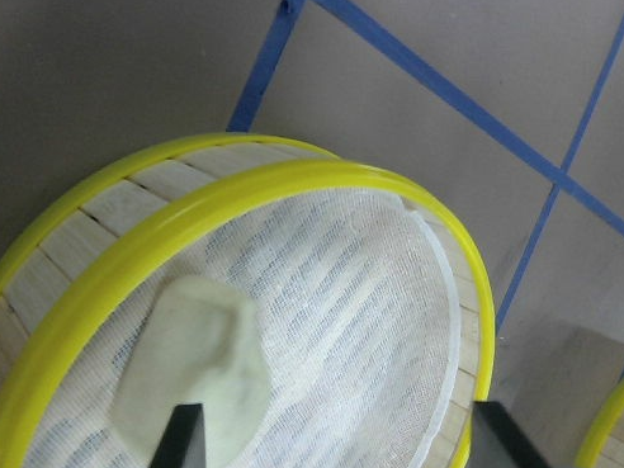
Between the spot at pixel (251, 4) and the spot at pixel (582, 131), the object deeper in the scene is the spot at pixel (582, 131).
Between the spot at pixel (623, 26) and the spot at pixel (162, 71), the object deeper in the scene is the spot at pixel (623, 26).
Between the spot at pixel (450, 369) and the spot at pixel (89, 18), the object deeper in the scene is the spot at pixel (450, 369).
The vector from the spot at pixel (623, 26) to the spot at pixel (89, 18) has a length of 0.351 meters.
